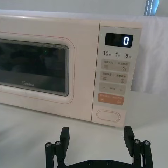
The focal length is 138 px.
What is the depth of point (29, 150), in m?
0.28
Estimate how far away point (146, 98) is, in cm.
53.4
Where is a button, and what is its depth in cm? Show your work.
Position in the image: (108, 115)
Endpoints: (96, 113), (120, 117)
Apparent span = sqrt((120 - 96)^2 + (117 - 113)^2) = 24 px
True span: about 5.8 cm
Distance from the camera = focal length * true span / apparent span = 138 * 5.8 / 24 = 33.4 cm
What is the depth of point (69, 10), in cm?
79.1
